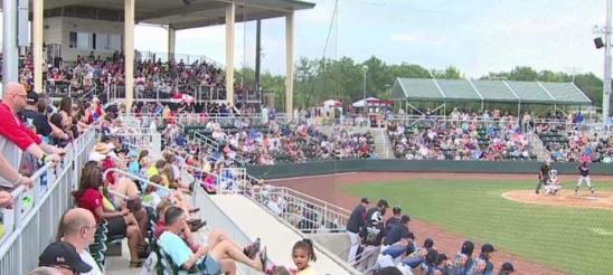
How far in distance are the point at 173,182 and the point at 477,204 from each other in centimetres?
1445

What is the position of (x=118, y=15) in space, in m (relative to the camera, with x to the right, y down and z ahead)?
(-6.99, -4.54, 25.46)

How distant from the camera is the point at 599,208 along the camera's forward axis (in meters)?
19.7

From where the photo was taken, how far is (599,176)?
20.8 metres

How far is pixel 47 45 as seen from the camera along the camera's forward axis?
16.7 meters

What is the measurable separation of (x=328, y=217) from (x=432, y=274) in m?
6.48

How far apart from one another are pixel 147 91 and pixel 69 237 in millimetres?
21437

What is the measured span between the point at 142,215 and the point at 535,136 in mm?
16765

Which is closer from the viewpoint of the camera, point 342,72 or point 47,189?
point 47,189

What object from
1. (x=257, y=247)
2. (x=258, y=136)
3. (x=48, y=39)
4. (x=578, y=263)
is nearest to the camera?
(x=257, y=247)

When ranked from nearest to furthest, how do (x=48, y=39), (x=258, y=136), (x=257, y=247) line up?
(x=257, y=247), (x=48, y=39), (x=258, y=136)

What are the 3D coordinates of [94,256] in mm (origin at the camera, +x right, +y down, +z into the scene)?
(-2004, 1127, 6479)

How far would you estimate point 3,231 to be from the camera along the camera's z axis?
365 cm

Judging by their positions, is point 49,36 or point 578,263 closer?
point 578,263

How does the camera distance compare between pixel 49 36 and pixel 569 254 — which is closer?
pixel 569 254

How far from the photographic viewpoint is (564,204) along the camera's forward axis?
2041 cm

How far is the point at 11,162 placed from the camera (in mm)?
4706

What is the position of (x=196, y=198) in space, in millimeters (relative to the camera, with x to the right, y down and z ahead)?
(-1992, 1103, 12413)

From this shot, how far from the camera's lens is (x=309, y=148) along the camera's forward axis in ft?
76.7

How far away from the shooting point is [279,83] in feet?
92.0

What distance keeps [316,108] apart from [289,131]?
9.12m

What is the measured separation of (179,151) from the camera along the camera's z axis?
1795 cm

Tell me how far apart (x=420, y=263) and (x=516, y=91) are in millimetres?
7966
